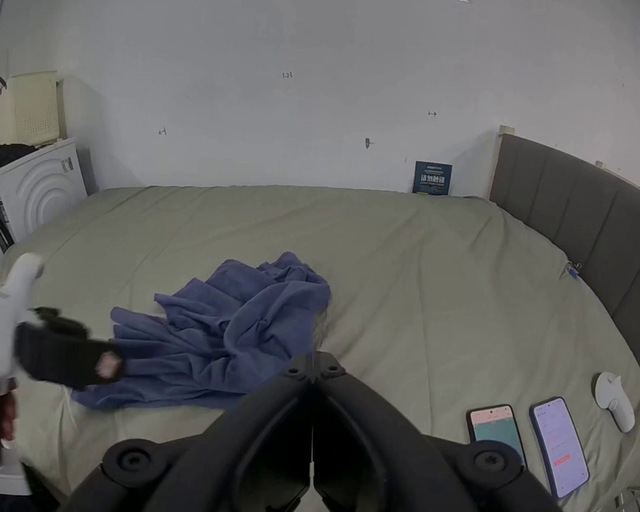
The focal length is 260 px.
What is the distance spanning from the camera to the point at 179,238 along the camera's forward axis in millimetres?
633

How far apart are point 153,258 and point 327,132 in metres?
0.818

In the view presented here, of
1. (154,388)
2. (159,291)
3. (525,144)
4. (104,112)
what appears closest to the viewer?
(154,388)

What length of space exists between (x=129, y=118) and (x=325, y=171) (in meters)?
1.084

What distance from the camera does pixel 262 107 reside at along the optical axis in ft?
3.134

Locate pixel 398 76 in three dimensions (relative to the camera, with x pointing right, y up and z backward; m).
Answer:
(0.319, 0.713, -0.846)

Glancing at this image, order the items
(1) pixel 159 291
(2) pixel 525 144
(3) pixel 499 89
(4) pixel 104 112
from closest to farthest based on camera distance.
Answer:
1. (1) pixel 159 291
2. (2) pixel 525 144
3. (3) pixel 499 89
4. (4) pixel 104 112

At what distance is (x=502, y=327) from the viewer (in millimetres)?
390

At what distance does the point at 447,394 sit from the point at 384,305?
19.2cm

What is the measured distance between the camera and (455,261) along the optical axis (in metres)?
0.562

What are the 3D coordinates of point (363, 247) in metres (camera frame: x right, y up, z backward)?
(0.104, 0.020, -0.614)

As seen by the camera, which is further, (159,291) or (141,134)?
(141,134)

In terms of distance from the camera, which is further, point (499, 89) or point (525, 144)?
point (499, 89)

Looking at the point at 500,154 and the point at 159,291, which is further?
the point at 500,154

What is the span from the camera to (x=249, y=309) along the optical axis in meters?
0.353

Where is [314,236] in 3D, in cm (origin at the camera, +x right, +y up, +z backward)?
(-1.3, 5.0, -65.6)

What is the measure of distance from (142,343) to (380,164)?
1.049 m

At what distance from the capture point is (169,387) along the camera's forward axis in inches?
11.39

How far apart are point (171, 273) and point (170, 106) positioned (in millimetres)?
952

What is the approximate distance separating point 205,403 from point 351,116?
1.054 m

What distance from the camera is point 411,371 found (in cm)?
34.2

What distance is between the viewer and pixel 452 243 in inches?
24.86

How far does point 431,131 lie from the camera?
0.953 m
